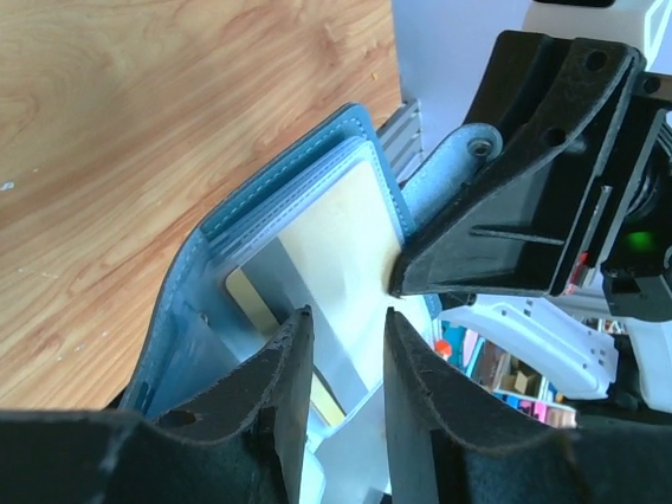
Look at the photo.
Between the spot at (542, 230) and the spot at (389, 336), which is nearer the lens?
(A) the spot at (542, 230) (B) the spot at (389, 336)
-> (B) the spot at (389, 336)
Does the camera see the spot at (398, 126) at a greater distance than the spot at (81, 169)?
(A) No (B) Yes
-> (B) Yes
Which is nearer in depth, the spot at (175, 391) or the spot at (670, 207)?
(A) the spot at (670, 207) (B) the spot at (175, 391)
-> (B) the spot at (175, 391)
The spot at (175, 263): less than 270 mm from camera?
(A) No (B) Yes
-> (B) Yes
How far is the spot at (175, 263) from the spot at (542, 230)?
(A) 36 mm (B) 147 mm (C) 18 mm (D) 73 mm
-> (B) 147 mm
